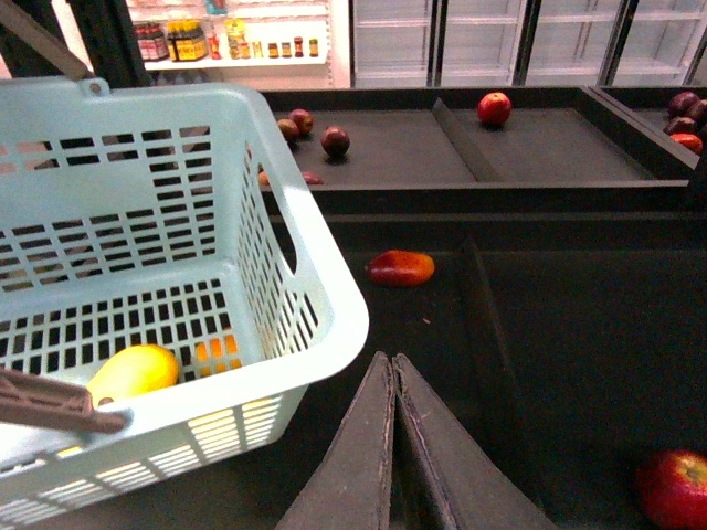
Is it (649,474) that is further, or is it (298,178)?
(649,474)

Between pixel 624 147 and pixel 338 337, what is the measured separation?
1.197 m

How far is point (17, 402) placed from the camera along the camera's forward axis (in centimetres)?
14.2

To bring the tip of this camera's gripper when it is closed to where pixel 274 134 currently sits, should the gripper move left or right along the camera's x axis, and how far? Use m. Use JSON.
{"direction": "left", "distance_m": 0.068}

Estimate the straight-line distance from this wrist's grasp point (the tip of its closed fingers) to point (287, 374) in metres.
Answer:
0.110

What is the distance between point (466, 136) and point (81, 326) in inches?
38.25

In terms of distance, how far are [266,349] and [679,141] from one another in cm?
113.8

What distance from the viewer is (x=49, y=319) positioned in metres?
0.428

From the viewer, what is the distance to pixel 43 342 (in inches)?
16.33

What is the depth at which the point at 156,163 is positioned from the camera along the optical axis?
0.386 meters

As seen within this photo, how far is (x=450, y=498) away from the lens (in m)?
0.061

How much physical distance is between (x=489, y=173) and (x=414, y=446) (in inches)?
38.59

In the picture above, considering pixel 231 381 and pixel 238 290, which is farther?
pixel 238 290

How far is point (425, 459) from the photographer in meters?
0.070

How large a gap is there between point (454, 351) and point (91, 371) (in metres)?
0.461

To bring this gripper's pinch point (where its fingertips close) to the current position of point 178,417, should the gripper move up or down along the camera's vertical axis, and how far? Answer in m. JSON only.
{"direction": "down", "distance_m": 0.039}

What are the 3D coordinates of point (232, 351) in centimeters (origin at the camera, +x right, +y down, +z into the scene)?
(-11.8, 7.9, 42.8)

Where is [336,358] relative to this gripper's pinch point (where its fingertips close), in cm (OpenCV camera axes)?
(-1.6, 1.9, 10.9)

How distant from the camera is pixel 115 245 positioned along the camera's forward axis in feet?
1.442

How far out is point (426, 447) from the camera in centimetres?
7.1

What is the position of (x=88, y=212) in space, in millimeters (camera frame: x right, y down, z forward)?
(-240, -53, 396)

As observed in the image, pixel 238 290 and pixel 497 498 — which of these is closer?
pixel 497 498

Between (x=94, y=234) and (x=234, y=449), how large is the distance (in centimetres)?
24.2

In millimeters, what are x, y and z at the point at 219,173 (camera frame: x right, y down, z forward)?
(-127, -91, 415)

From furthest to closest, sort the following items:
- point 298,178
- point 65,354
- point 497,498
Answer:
1. point 65,354
2. point 298,178
3. point 497,498

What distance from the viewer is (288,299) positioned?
311 millimetres

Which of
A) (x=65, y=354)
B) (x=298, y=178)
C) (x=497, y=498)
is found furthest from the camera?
(x=65, y=354)
